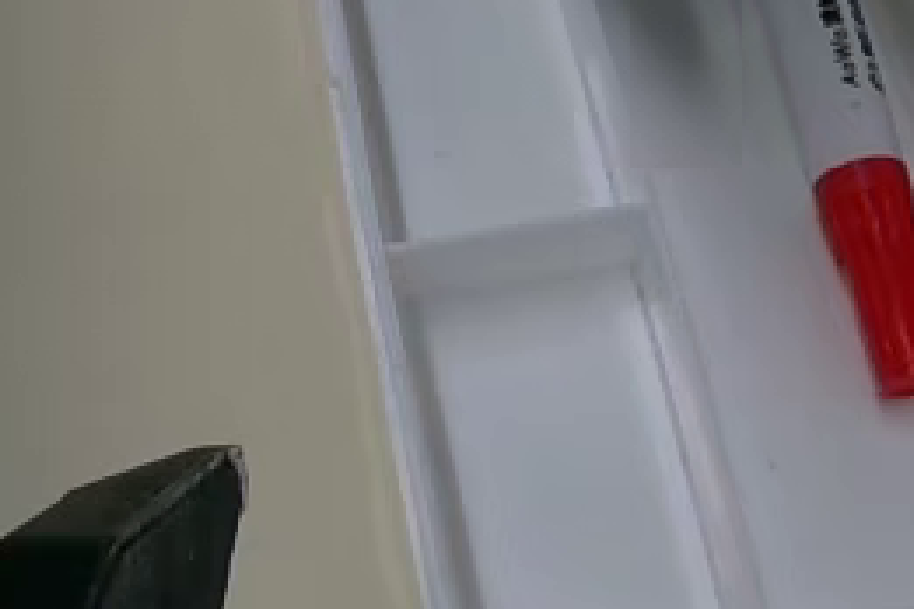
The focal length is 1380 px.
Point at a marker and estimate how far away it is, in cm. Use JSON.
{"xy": [810, 1], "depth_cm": 20.0}
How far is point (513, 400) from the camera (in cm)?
18.8
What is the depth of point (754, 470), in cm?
18.4
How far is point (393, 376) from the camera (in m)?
0.18
